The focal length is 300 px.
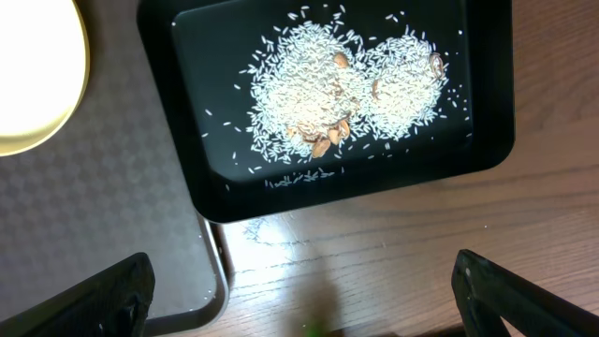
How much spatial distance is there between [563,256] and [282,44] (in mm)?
368

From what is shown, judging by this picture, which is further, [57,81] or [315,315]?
[315,315]

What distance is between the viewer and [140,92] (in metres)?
0.27

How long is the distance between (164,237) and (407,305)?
0.883 ft

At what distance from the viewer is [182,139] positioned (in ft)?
0.85

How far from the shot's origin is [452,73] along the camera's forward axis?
0.888ft

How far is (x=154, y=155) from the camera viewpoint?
27.9 centimetres

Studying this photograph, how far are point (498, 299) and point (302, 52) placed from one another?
234 mm

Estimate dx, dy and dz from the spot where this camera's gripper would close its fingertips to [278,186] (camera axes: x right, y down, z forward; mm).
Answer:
(-17, -16, 195)

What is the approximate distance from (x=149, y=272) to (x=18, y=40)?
27.6cm

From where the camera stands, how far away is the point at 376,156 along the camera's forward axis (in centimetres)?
28.8

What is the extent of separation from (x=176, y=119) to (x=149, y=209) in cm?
9.8

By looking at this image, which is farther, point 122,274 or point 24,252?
point 24,252

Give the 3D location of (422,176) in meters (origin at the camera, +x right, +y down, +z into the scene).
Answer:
(0.112, 0.009, 0.270)

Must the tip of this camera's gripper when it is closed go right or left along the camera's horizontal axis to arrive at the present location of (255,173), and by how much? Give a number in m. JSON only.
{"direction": "left", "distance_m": 0.039}

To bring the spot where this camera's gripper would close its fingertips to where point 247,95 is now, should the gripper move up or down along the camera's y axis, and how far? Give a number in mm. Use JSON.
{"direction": "up", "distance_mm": 98}

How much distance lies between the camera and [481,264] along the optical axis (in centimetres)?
7.9

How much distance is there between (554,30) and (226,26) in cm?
28.8

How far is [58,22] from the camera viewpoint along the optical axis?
244mm

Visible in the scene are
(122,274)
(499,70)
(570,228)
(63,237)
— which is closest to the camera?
(122,274)

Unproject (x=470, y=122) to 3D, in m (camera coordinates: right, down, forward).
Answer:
(0.163, -0.042, 0.283)

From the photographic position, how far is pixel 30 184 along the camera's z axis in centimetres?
28.2

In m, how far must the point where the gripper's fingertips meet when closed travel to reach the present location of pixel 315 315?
0.27

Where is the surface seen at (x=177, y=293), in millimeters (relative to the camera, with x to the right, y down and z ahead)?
(-125, 133, 317)

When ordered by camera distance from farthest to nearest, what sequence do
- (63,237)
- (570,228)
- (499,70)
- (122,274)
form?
(570,228) > (63,237) > (499,70) > (122,274)

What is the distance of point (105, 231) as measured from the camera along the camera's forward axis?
0.30 m
